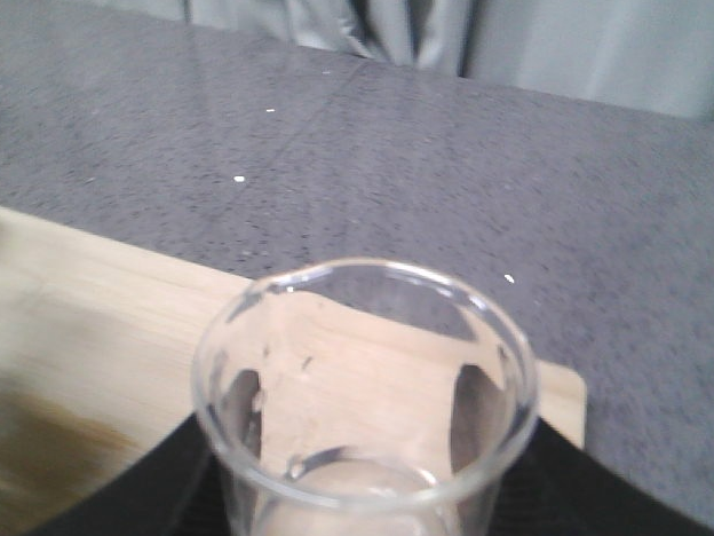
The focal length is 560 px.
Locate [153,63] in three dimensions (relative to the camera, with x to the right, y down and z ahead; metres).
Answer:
(-0.181, -0.182, 0.502)

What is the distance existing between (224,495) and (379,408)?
0.048 meters

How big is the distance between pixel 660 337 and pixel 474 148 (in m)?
0.193

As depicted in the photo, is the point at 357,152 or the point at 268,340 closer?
the point at 268,340

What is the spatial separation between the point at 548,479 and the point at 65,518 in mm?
59

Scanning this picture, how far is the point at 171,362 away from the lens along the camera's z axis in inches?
9.23

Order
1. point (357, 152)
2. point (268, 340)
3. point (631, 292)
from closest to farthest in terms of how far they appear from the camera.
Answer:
point (268, 340) → point (631, 292) → point (357, 152)

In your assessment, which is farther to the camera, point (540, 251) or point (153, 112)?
point (153, 112)

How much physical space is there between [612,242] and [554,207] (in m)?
0.043

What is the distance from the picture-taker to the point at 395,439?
11.9 centimetres

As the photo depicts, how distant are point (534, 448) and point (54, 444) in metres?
0.187

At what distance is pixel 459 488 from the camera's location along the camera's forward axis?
0.085 m

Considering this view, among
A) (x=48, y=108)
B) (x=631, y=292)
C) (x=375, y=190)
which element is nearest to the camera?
(x=631, y=292)

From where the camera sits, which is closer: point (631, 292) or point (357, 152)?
point (631, 292)

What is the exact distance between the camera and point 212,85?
0.475 metres

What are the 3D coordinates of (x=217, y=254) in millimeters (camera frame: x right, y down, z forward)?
(-77, -7, 313)

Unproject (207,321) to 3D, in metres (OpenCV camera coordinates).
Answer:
(-0.067, 0.024, 0.252)

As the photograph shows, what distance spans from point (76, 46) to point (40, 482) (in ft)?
1.498

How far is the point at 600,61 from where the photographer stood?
0.466m

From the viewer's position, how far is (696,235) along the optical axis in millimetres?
343

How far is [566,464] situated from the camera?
0.077 meters

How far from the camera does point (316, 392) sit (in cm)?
11.8

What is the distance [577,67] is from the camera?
48.2 centimetres
